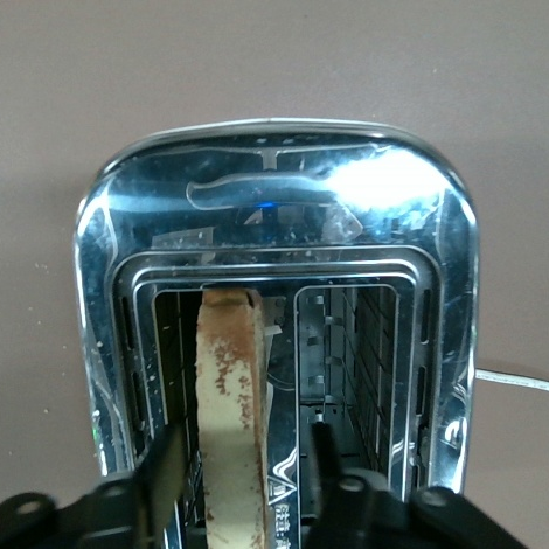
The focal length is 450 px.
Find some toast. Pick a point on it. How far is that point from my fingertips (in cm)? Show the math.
Where the fingertips would meet: at (245, 446), depth: about 16.4 cm
Toast: at (229, 375), depth: about 13.7 cm
Ahead = object depth - fingertip depth = 13.7 - 16.4 = -2.7 cm
Right of the fingertips: about -0.3 cm
Down from the fingertips: about -3.1 cm
Total distance = sqrt(ahead^2 + right^2 + down^2) = sqrt((-2.7)^2 + (-0.3)^2 + (-3.1)^2) = 4.1 cm
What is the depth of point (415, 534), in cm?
10.3
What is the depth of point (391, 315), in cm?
17.3
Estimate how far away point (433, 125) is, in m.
0.313
